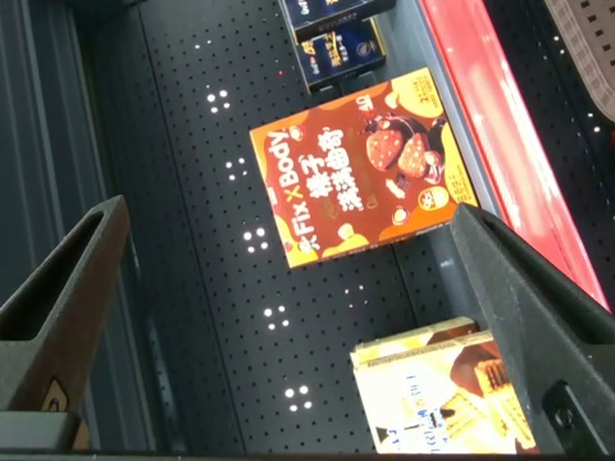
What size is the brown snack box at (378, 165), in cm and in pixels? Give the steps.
Real size ~ 16.7 cm
Edge pixels: (272, 203), (453, 139)
Size in the image = sqrt((453 - 272)**2 + (203 - 139)**2) = 192 px
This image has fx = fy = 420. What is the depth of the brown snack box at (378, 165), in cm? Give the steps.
Depth = focal length * real size / size in the image = 420 * 16.7 / 192 = 36.5 cm
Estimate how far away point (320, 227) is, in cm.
37.5
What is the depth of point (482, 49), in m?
0.320
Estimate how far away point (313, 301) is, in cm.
58.8
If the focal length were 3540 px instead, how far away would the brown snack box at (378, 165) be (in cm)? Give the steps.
Depth = focal length * real size / size in the image = 3540 * 16.7 / 192 = 307.9 cm
